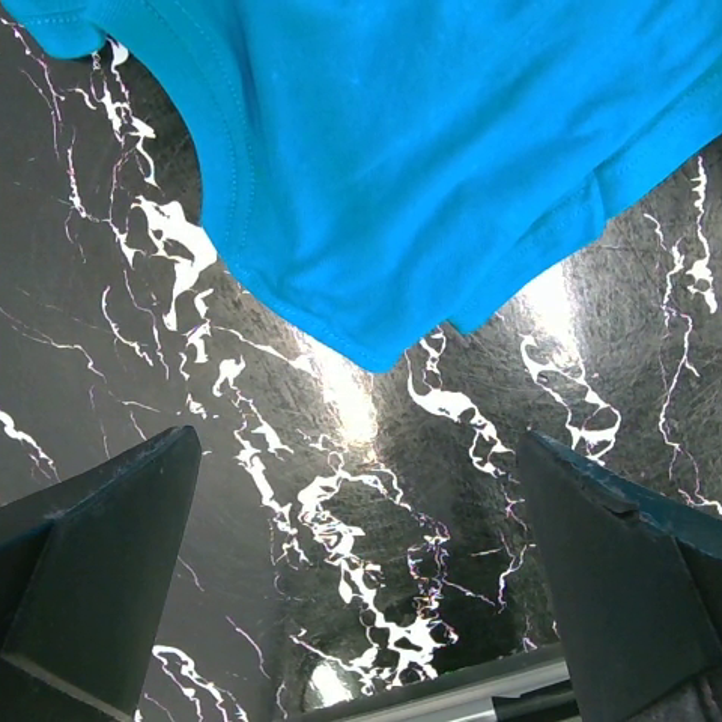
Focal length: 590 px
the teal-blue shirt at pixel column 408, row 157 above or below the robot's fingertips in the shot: above
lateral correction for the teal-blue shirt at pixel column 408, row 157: right
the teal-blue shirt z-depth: 21.7 cm
